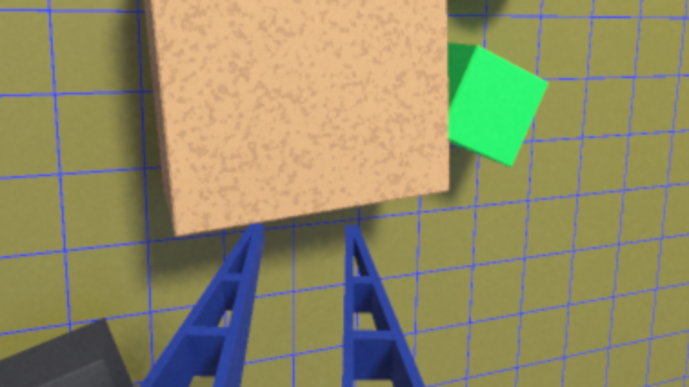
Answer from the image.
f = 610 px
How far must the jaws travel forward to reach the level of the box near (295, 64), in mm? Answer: 75 millimeters
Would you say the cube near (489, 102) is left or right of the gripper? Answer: right
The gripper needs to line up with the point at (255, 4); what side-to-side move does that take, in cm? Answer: left by 2.2 centimeters
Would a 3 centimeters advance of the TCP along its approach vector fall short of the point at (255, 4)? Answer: yep
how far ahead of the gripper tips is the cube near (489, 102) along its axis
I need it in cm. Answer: 11.4 centimeters
